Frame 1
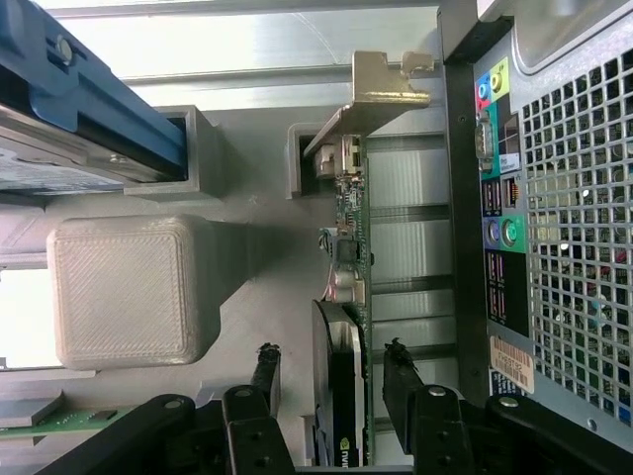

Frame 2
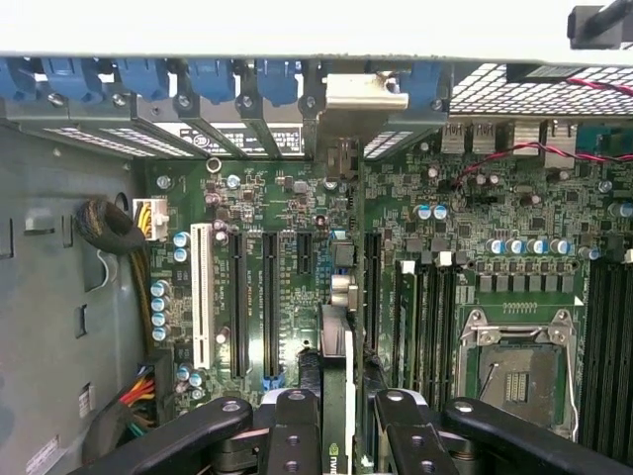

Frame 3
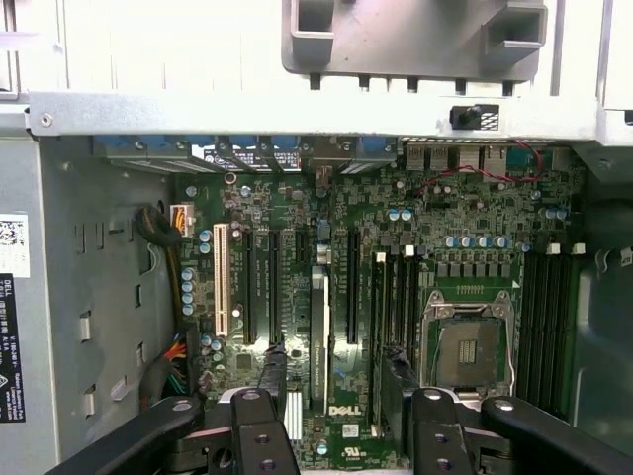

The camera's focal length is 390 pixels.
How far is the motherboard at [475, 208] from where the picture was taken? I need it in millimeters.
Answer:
305 millimeters
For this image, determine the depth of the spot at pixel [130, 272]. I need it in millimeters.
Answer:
237 millimeters
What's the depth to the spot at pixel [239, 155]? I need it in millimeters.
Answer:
199 millimeters
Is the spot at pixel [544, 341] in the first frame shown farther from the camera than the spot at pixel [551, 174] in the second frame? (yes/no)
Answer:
no
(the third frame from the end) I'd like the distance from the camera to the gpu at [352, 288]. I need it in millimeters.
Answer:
142 millimeters
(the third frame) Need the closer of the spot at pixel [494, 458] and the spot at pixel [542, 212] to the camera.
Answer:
the spot at pixel [494, 458]
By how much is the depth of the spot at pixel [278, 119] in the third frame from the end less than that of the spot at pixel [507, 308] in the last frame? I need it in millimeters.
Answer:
104 millimeters
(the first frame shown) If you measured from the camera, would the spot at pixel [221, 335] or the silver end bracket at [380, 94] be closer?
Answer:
the silver end bracket at [380, 94]
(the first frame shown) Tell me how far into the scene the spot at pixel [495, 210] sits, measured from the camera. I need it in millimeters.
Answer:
187 millimeters
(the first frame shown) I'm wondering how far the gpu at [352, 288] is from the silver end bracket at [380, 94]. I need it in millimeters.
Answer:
73 millimeters
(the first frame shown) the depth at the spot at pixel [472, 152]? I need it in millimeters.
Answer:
198 millimeters
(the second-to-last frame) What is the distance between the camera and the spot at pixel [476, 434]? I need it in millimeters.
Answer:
94 millimeters
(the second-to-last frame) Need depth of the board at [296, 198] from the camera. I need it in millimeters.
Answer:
236 millimeters
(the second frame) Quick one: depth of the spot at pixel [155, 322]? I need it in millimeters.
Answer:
231 millimeters
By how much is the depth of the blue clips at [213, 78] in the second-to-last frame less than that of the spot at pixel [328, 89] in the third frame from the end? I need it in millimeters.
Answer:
103 millimeters
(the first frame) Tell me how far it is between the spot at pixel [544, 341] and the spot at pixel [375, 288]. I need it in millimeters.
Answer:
87 millimeters
